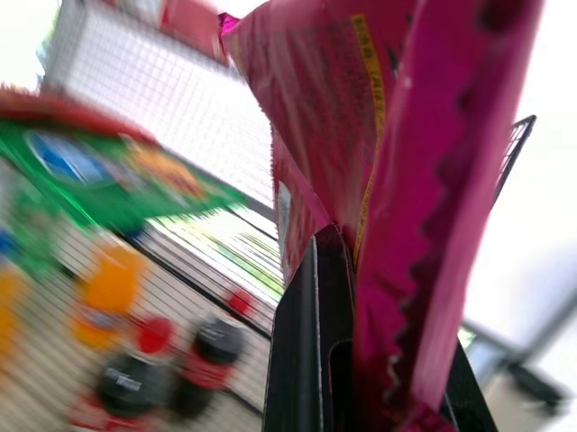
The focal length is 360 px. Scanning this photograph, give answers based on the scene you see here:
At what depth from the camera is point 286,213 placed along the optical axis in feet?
0.465

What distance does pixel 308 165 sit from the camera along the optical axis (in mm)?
109

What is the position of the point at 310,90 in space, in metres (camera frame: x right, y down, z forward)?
(0.007, -0.033, 0.094)

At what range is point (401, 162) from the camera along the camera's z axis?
5.4 centimetres

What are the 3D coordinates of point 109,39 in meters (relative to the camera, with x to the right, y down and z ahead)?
(-0.386, -0.391, 0.776)

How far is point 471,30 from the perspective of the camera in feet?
0.150

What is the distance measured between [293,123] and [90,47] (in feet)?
2.877

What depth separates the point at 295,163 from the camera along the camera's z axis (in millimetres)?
120

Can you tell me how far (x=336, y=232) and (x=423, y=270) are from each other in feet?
0.106

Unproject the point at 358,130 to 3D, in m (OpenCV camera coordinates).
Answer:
(0.016, -0.018, 0.076)

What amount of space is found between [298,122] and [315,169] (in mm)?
16

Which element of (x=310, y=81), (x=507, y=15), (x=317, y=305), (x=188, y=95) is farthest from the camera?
(x=188, y=95)

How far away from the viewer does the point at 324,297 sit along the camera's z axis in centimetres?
6.6

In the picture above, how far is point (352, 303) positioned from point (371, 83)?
4.2 cm

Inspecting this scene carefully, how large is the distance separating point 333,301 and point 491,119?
0.039 meters

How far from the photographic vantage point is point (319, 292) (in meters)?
0.067

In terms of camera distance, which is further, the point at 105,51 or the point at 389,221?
the point at 105,51

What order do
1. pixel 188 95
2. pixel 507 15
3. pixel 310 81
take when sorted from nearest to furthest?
pixel 507 15
pixel 310 81
pixel 188 95

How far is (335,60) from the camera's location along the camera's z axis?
7.6cm

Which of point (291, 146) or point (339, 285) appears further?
point (291, 146)

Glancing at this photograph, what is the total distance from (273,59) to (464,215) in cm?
8.6

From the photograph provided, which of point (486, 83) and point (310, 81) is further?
point (310, 81)

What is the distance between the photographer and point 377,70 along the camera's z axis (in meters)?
0.065
